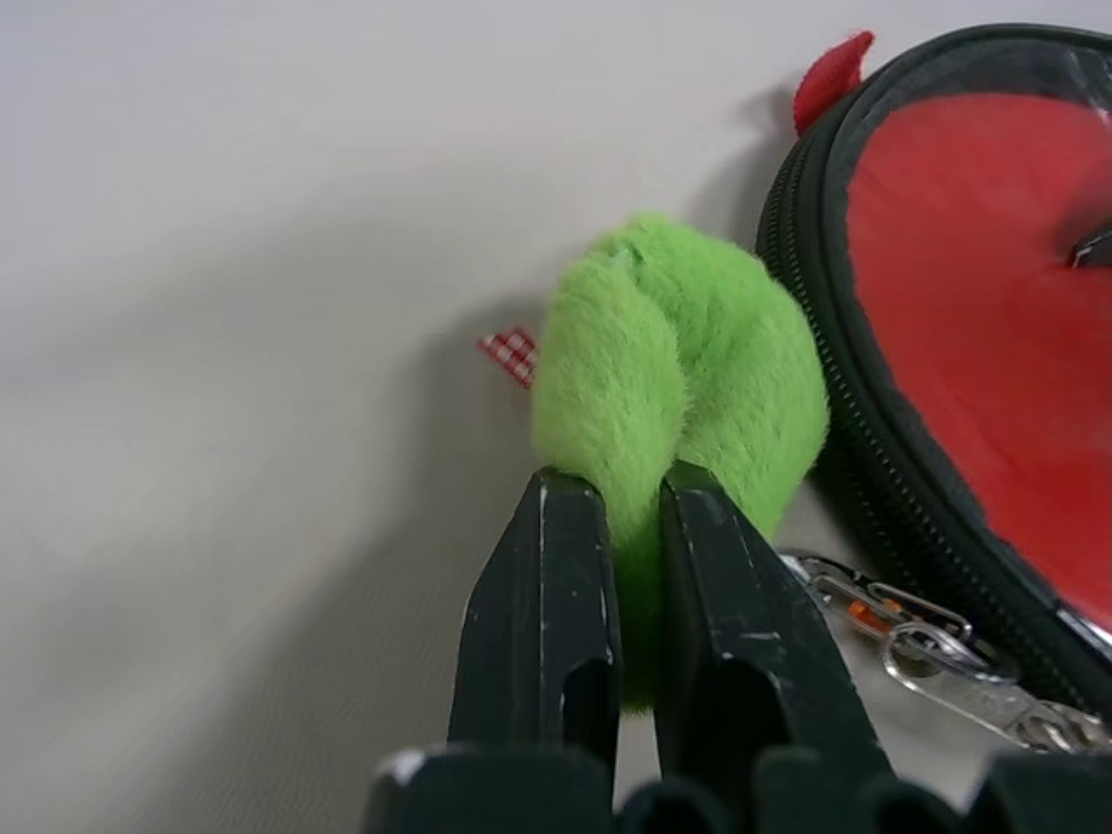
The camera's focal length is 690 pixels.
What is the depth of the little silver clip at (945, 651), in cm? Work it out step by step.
True span ≈ 1.3 cm
Opposite edges: (923, 695), (963, 617)
Span in pixels = √((963 - 923)² + (695 - 617)²) = 88 px
Distance = focal length · true span / span in pixels = 690 · 1.3 / 88 = 10.2 cm
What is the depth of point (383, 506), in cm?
10.3
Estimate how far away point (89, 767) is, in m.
0.082
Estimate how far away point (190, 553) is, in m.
0.096
